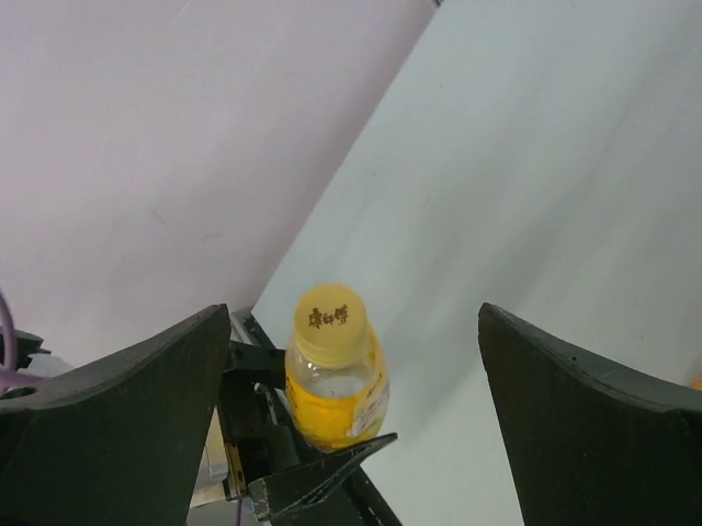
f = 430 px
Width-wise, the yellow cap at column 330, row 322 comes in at one inch.
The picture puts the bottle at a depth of seven inches.
